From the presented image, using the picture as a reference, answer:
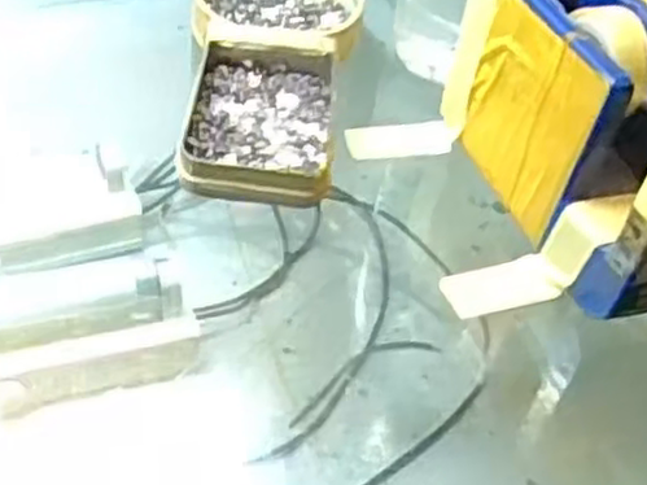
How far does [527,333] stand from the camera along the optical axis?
1.786 ft

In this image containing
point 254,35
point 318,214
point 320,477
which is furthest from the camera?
point 318,214

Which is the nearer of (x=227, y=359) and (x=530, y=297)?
(x=530, y=297)

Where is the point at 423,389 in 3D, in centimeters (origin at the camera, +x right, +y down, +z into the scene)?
(5.6, 8.3, 51.1)

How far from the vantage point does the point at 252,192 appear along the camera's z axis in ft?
1.15

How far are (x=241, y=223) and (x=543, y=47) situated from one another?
0.29 meters

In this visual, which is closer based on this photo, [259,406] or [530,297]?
[530,297]

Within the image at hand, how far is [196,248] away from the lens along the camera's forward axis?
0.56 meters

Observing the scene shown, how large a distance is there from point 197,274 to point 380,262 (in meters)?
0.12

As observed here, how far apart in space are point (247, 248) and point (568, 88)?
290 millimetres

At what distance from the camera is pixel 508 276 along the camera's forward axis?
0.34 metres

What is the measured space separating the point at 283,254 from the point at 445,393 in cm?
13.4

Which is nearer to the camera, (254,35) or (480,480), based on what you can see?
(254,35)

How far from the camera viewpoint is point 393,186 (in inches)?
25.91

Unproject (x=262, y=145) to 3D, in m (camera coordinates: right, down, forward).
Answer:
(-0.025, -0.040, 0.372)

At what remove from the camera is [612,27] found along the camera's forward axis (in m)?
0.32

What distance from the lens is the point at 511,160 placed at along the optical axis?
0.36 metres

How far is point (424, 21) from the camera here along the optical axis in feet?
1.36

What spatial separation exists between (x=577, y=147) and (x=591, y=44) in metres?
0.04

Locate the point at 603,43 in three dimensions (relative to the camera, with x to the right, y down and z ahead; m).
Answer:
(0.097, -0.069, 0.321)

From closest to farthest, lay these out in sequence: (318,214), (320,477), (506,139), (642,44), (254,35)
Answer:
(642,44), (506,139), (254,35), (320,477), (318,214)

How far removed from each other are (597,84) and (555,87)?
2.1 cm

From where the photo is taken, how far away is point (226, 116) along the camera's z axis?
385 millimetres
